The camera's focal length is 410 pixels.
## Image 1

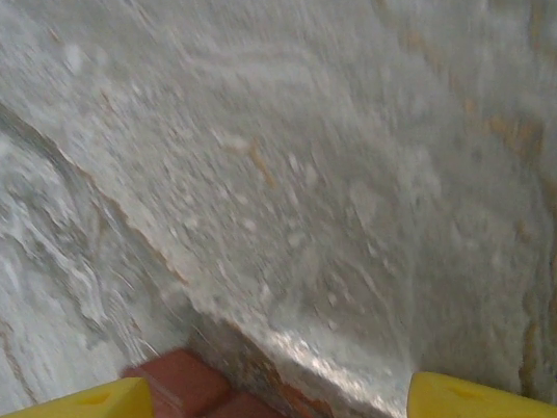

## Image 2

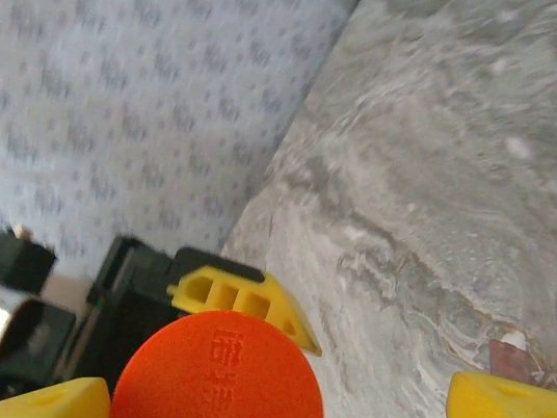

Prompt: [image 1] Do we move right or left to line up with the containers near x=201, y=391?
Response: Left.

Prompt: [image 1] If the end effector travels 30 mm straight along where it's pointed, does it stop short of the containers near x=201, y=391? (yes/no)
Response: No.

